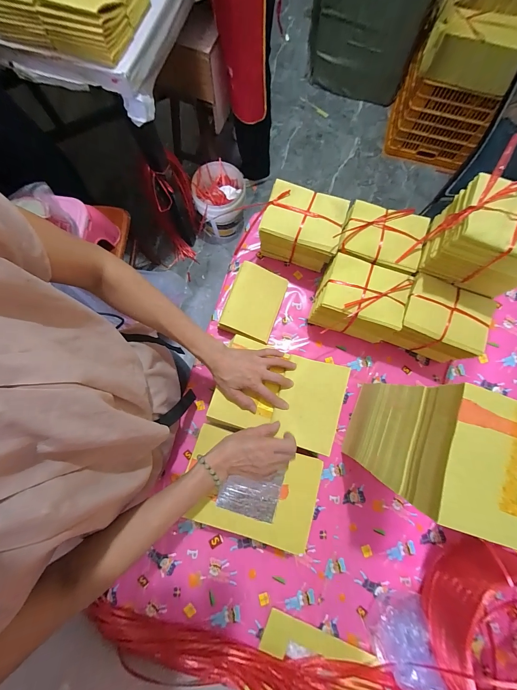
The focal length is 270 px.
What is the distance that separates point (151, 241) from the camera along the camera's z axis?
1490 mm

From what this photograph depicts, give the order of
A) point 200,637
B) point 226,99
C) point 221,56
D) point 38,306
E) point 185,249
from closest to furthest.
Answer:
point 38,306, point 200,637, point 221,56, point 226,99, point 185,249

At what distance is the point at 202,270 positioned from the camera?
58.24 inches

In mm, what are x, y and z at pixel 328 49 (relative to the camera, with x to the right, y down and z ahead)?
(382, -1610, 1496)

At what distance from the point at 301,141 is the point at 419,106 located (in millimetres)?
590

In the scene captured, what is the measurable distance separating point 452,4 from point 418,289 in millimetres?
1458

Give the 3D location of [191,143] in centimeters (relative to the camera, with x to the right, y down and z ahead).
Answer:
(-38.4, -115.0, 156.6)

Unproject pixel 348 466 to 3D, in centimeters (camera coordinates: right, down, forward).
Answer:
(19.7, 26.7, 60.2)

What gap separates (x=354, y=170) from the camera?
63.27 inches

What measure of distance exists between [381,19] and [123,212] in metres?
1.512

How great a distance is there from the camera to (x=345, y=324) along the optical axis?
0.585 m

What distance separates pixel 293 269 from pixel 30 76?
911mm

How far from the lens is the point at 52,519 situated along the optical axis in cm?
20.7

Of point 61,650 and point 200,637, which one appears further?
point 200,637

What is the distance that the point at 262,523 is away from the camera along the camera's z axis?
477mm

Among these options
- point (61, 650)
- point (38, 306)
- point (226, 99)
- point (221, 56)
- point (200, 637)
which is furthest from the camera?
point (226, 99)

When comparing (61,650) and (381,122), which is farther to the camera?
(381,122)

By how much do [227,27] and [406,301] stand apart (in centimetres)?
116.3

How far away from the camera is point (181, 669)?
0.496 metres

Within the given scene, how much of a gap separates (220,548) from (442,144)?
78.36 inches

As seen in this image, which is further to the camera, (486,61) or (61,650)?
(486,61)

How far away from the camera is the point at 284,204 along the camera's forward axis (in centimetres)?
56.5

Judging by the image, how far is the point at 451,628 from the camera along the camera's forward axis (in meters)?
0.474
